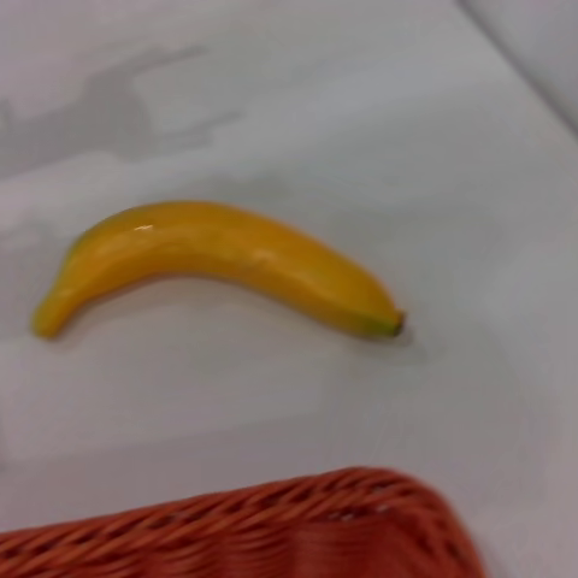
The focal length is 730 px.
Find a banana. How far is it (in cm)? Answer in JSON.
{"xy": [216, 263], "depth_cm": 37.6}
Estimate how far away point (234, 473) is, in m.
0.339
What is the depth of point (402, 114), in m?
0.476
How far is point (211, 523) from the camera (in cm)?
24.3
